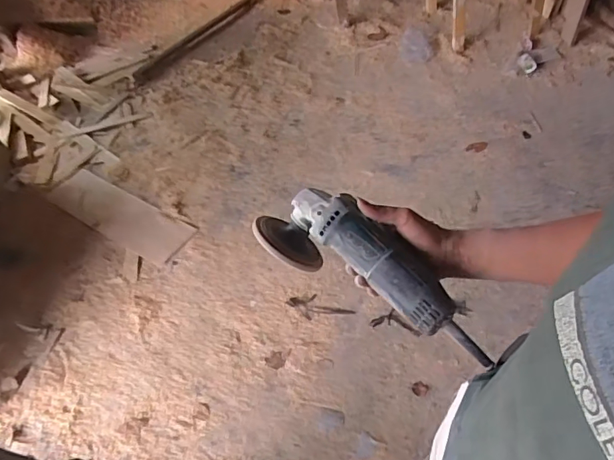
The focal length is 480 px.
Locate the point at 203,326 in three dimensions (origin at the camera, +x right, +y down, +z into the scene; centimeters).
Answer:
(-37.8, 36.3, 189.1)

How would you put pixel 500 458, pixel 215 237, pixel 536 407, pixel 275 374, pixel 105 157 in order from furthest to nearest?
pixel 105 157 > pixel 215 237 > pixel 275 374 > pixel 500 458 > pixel 536 407

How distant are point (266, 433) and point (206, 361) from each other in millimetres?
354

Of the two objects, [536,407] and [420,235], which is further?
[420,235]

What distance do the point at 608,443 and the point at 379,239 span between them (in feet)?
1.18

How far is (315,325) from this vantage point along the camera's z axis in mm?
1794

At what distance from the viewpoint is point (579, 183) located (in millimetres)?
1909

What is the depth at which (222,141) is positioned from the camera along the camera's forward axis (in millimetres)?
2589

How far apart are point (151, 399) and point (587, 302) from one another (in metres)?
1.72

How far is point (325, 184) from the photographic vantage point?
7.049 feet

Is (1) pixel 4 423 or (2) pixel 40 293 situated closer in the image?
(1) pixel 4 423

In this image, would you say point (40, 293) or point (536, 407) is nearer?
point (536, 407)

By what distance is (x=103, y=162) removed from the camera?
2.68 meters

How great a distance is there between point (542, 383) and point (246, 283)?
172.9 centimetres

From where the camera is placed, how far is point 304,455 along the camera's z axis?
1522 millimetres

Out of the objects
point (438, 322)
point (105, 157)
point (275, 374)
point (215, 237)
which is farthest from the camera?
point (105, 157)

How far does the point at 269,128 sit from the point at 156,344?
4.053ft

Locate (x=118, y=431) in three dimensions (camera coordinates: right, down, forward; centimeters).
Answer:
(-60.9, 66.4, 171.2)

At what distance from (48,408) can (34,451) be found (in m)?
0.14

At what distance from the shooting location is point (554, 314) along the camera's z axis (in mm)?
284

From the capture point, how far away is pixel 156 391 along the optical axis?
5.767 feet

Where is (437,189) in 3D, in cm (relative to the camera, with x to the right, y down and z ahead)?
(57.4, -17.8, 205.6)

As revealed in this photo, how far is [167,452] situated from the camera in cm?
163.4
